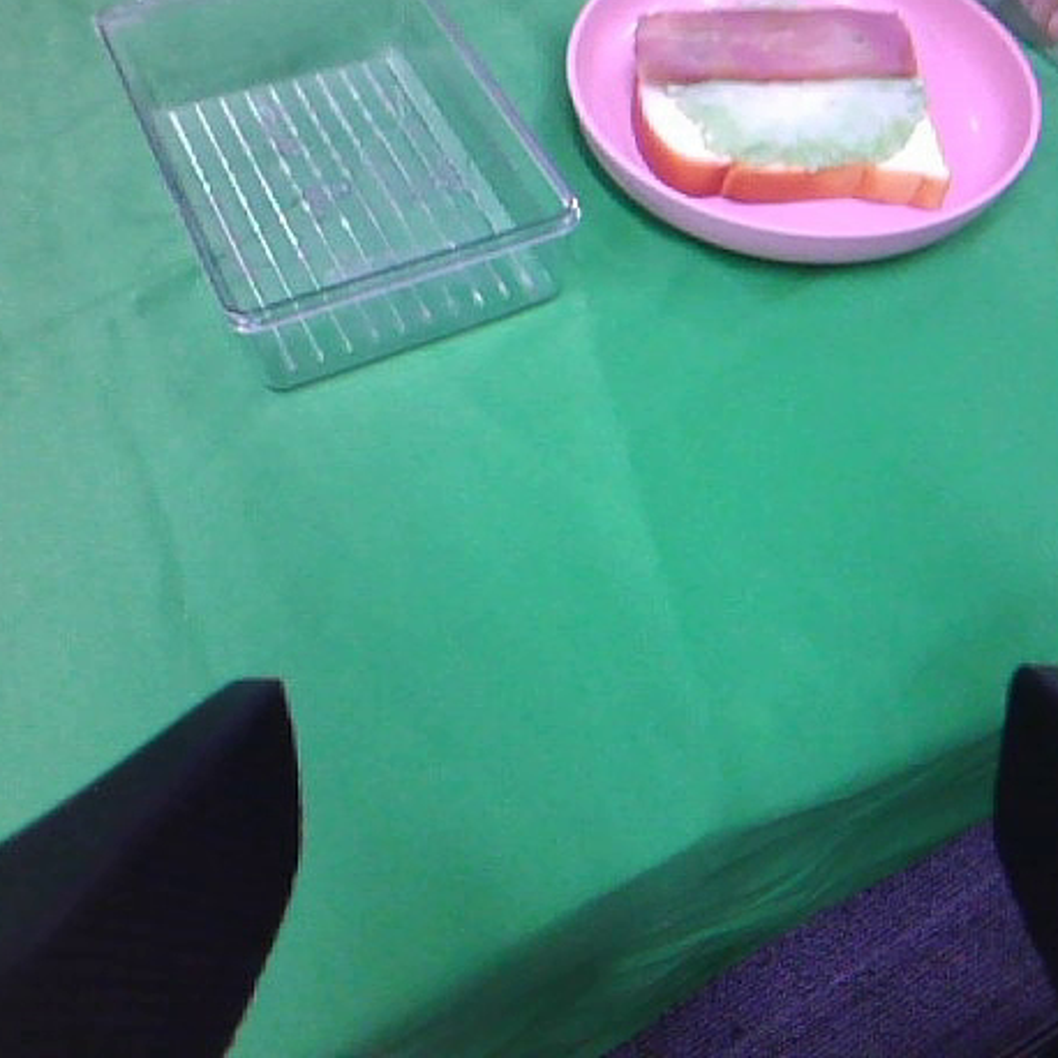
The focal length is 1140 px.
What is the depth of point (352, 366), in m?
0.43
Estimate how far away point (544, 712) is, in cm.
36.6
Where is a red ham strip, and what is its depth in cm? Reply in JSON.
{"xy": [811, 42], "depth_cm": 52.0}
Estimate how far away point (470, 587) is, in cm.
38.8
